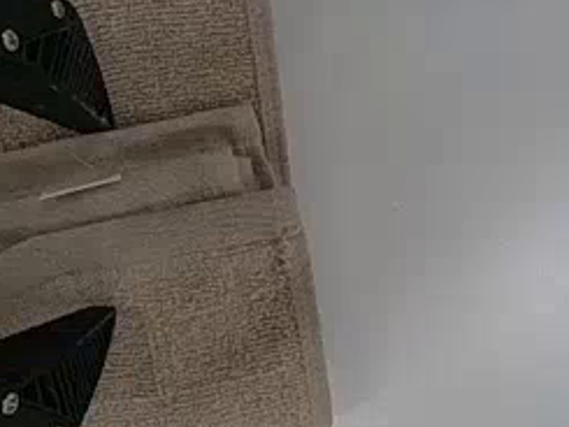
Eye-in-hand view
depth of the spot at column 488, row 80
8.7 inches
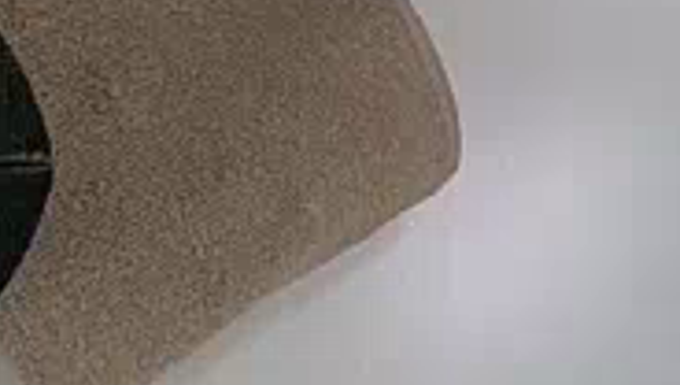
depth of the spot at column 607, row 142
16.1 inches
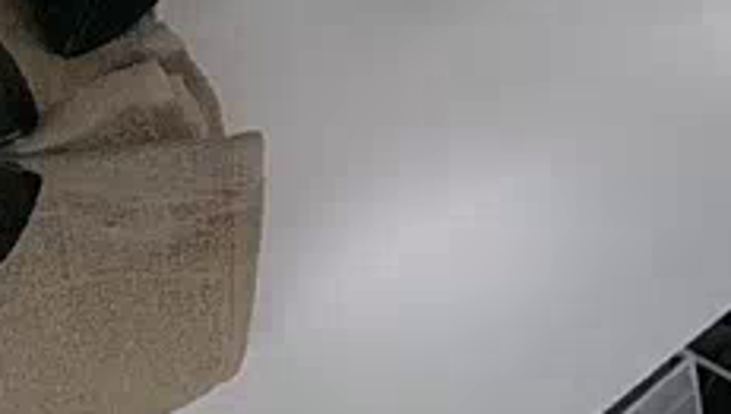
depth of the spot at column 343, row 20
13.8 inches
